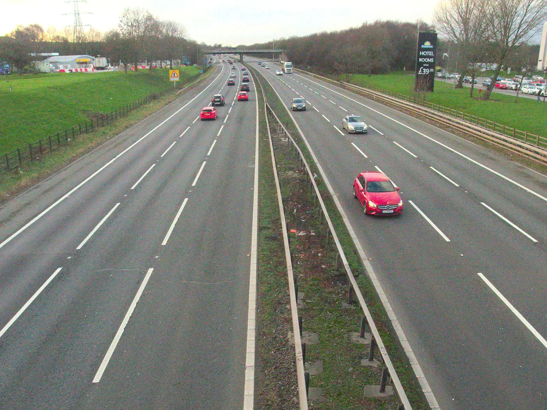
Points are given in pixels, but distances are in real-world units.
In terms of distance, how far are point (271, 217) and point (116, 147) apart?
65.3 feet

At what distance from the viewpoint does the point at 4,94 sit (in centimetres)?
4316

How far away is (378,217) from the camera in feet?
61.1

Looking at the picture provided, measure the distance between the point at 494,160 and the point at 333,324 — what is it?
21599mm

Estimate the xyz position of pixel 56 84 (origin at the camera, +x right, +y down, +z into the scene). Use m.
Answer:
(-29.70, -16.47, 58.91)

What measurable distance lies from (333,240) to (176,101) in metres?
50.6

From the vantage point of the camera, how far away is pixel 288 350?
994cm

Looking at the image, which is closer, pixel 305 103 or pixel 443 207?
pixel 443 207

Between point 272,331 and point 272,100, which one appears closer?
point 272,331

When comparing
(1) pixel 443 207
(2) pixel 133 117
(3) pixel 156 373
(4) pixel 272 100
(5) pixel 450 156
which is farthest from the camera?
(4) pixel 272 100

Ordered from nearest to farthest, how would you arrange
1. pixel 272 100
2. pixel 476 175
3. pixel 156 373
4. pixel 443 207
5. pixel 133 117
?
pixel 156 373 → pixel 443 207 → pixel 476 175 → pixel 133 117 → pixel 272 100

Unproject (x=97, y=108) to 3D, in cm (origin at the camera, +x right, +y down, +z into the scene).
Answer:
(-2168, -1186, 5294)

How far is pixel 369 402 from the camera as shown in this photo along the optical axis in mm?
8289

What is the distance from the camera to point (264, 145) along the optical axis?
32344 millimetres

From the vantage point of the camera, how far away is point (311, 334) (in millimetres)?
10531

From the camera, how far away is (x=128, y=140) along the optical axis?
3581 centimetres

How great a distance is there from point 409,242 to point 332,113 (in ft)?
108

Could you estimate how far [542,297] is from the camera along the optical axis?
39.8 ft

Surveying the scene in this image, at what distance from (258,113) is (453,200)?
1240 inches

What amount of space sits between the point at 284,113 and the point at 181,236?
32.4m

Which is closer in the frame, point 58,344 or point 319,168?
point 58,344

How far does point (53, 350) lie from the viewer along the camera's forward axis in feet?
33.5

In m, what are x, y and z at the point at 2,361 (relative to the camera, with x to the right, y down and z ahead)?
(-6.22, 3.58, 9.86)
